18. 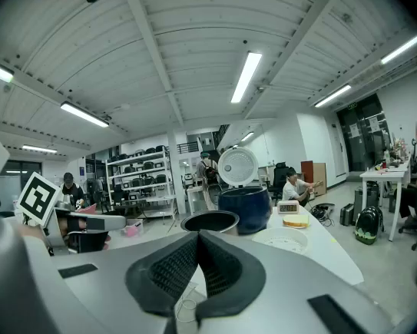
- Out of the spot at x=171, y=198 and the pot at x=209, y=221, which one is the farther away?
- It would be the spot at x=171, y=198.
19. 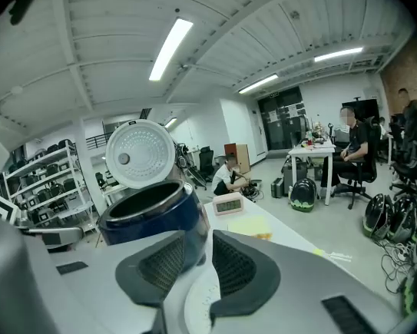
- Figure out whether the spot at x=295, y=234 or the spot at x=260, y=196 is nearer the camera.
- The spot at x=295, y=234 sits closer.
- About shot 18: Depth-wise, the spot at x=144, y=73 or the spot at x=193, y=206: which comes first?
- The spot at x=144, y=73, by the look of it.
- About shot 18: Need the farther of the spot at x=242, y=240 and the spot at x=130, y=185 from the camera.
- The spot at x=130, y=185 lies farther out.
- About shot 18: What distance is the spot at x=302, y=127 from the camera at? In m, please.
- Close to 2.73 metres.
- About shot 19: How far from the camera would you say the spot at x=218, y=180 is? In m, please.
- The camera is 2.05 metres from the spot at x=218, y=180.
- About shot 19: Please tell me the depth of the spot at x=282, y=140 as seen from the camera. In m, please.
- I'd estimate 4.16 metres.
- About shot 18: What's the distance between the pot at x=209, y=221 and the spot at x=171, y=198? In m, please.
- My estimate is 2.43 metres.
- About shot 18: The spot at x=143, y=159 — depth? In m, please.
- Roughly 3.16 metres from the viewpoint.
